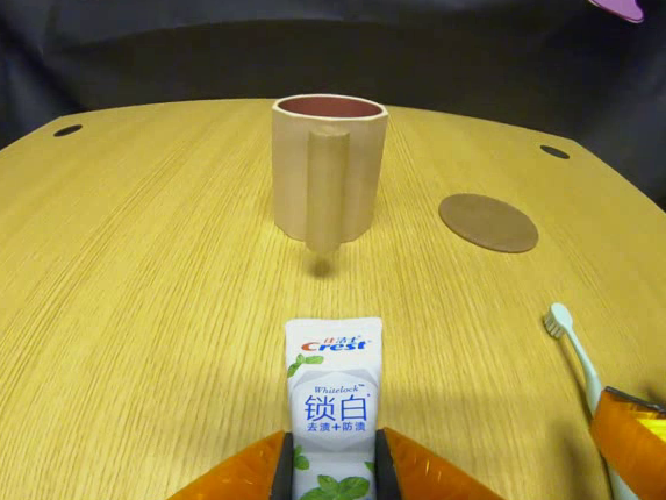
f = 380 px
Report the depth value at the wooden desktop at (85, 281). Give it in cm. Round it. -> 21 cm
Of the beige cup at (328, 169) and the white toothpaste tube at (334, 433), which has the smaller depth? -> The white toothpaste tube
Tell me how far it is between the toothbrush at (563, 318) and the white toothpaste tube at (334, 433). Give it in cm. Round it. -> 17 cm
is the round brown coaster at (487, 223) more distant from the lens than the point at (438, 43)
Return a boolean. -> False
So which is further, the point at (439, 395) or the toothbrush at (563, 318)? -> The toothbrush at (563, 318)
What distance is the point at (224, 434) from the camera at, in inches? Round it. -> 6 in
